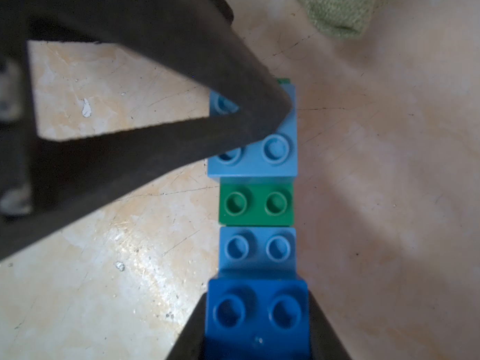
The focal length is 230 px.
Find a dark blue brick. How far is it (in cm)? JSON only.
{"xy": [257, 318], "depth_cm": 7.6}
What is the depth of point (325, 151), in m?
0.183
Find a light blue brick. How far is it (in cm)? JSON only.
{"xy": [257, 248], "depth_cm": 9.4}
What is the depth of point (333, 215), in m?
0.174
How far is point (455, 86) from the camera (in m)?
0.187
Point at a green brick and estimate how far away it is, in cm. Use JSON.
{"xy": [255, 203], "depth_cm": 9.9}
